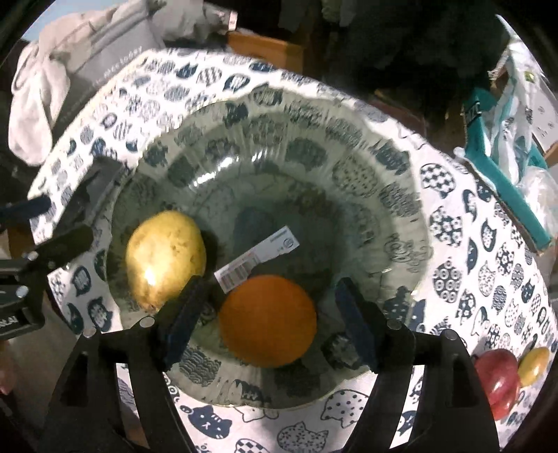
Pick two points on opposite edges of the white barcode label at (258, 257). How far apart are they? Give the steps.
Physical span: about 7.5 cm
Opposite edges: (218, 284), (293, 235)
Span in the image = sqrt((293 - 218)^2 + (284 - 235)^2) = 90 px
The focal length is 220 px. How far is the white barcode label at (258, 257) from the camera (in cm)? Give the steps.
Depth = focal length * physical span / span in the image = 220 * 7.5 / 90 = 18.3 cm
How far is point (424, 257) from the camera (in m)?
0.142
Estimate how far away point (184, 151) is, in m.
0.210
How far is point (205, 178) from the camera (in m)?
0.210
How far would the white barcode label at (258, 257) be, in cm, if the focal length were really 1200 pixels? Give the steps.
Depth = focal length * physical span / span in the image = 1200 * 7.5 / 90 = 100.0 cm
